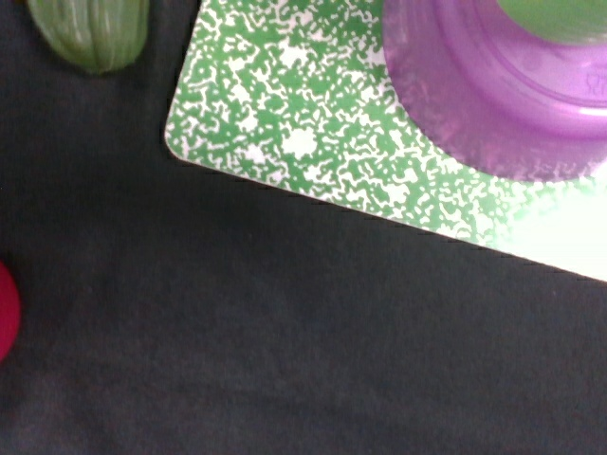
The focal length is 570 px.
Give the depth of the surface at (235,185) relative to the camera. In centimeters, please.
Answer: roughly 22.6 cm
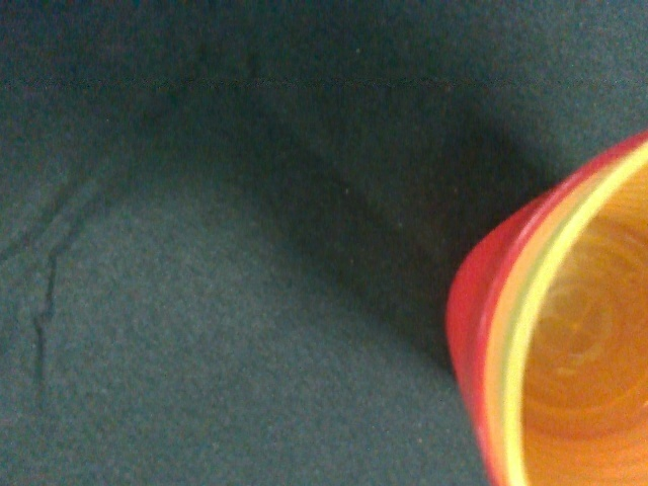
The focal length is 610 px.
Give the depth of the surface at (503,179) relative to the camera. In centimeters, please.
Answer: roughly 17.2 cm
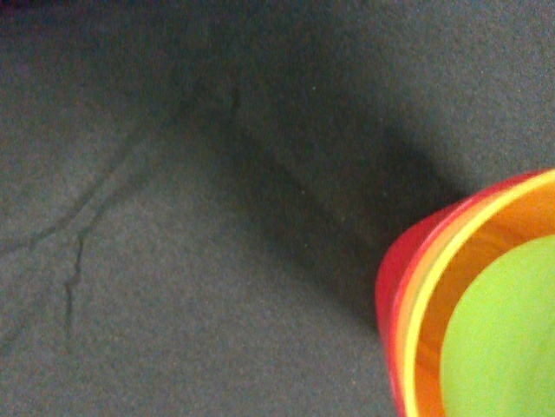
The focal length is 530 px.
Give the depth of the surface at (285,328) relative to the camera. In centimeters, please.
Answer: roughly 19.7 cm
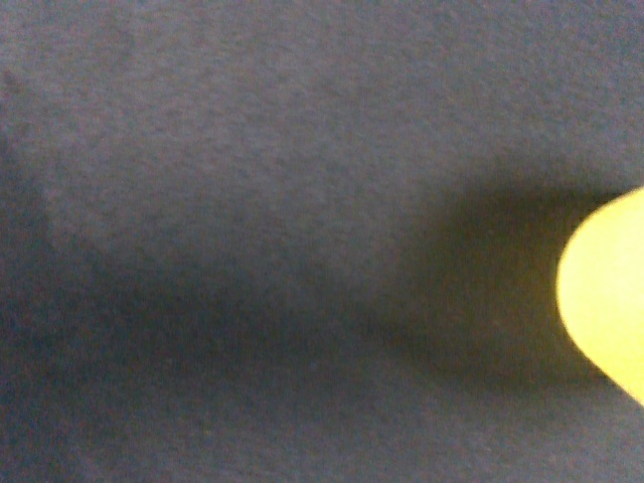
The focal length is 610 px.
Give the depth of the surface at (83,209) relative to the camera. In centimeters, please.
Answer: roughly 19.2 cm
